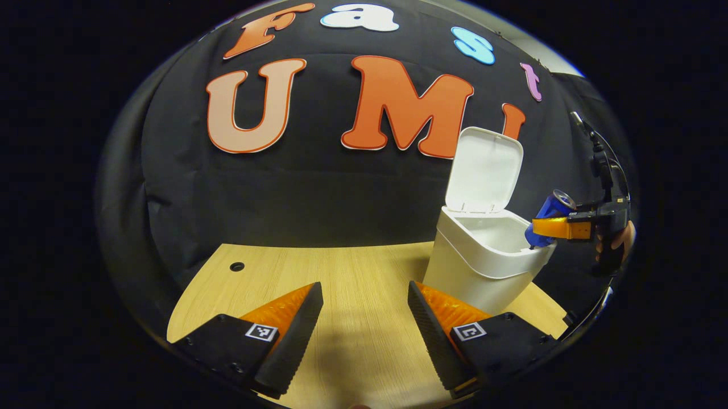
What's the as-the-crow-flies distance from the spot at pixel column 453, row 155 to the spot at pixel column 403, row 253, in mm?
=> The vector from the spot at pixel column 453, row 155 to the spot at pixel column 403, row 253 has a length of 404 millimeters.
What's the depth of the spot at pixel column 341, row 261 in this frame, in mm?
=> The distance from the camera to the spot at pixel column 341, row 261 comes out to 553 millimeters.
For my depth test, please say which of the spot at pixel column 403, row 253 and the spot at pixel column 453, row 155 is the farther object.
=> Of the pair the spot at pixel column 403, row 253 and the spot at pixel column 453, row 155, the one farther out is the spot at pixel column 403, row 253.
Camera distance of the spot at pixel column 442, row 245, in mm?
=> The estimated depth of the spot at pixel column 442, row 245 from the camera is 331 millimeters.
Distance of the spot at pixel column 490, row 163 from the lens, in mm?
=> The photo places the spot at pixel column 490, row 163 at a depth of 296 millimeters.
